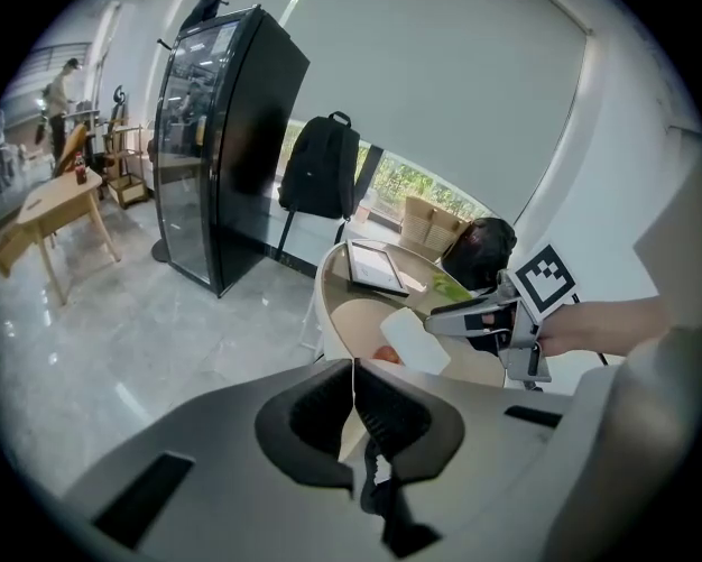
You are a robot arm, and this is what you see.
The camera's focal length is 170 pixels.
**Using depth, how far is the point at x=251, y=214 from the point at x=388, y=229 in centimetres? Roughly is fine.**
The straight-line distance between the point at x=251, y=214 and the point at x=388, y=229 is 83 cm.

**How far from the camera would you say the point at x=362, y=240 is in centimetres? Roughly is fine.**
The point at x=362, y=240 appears at a camera distance of 60 cm.

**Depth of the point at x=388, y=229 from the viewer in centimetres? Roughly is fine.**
The distance between the lens and the point at x=388, y=229 is 110 cm.

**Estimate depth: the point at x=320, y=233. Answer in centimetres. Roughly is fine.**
The camera sees the point at x=320, y=233 at a depth of 92 cm.

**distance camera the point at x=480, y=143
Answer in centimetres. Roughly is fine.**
The estimated depth of the point at x=480, y=143 from the camera is 63 cm.

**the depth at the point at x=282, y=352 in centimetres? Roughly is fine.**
Looking through the camera, the point at x=282, y=352 is about 68 cm away.

